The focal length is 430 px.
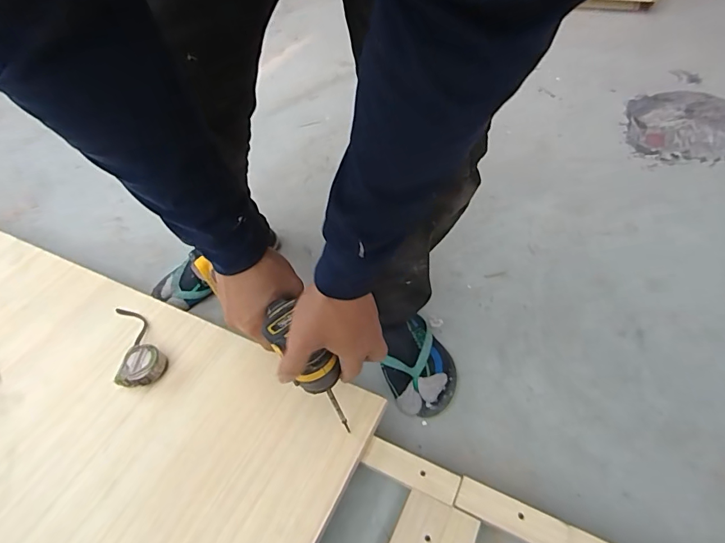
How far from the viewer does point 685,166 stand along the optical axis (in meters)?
0.951

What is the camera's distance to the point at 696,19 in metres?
1.572

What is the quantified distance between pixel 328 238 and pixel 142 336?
50.9cm

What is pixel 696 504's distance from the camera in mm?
542

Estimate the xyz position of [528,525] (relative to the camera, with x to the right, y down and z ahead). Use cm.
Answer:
(19.9, 30.3, 50.6)

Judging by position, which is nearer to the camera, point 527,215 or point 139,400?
point 139,400

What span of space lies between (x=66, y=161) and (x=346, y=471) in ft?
4.119

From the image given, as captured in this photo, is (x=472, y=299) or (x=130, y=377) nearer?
(x=130, y=377)

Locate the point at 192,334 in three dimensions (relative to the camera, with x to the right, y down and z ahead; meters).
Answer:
(-0.279, 0.104, 0.729)

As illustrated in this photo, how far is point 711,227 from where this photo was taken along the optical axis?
2.774ft

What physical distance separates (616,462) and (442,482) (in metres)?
0.256

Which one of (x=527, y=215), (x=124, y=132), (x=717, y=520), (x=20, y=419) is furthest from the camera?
(x=527, y=215)

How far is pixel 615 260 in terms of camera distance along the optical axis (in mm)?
819

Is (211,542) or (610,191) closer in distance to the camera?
(211,542)

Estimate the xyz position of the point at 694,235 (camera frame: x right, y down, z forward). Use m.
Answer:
(0.660, -0.072, 0.833)

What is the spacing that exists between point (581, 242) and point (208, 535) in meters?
0.799

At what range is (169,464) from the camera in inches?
23.45

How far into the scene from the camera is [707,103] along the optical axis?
1.081 meters

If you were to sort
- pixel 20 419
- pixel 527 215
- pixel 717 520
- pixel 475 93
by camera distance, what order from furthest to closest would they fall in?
1. pixel 527 215
2. pixel 20 419
3. pixel 717 520
4. pixel 475 93

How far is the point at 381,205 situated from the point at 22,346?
75.4 cm

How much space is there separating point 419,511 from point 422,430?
0.469ft

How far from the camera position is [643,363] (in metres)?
0.675

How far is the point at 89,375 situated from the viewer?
0.695 m
